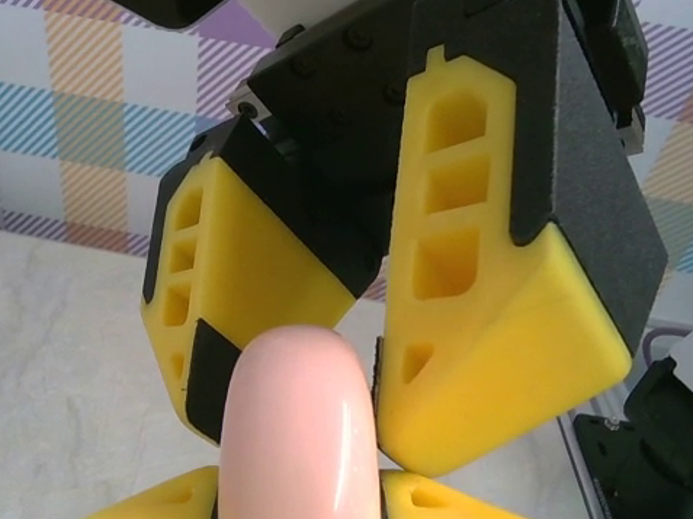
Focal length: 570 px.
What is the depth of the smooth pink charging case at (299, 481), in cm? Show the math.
Physical span ≈ 1.9 cm
Edges: (218, 481), (378, 481)
Span in pixels = 378 - 218 = 160 px
Distance = focal length * physical span / span in pixels = 570 * 1.9 / 160 = 6.8 cm
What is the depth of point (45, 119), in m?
0.699
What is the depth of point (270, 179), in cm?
14.3
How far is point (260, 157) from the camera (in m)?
0.142
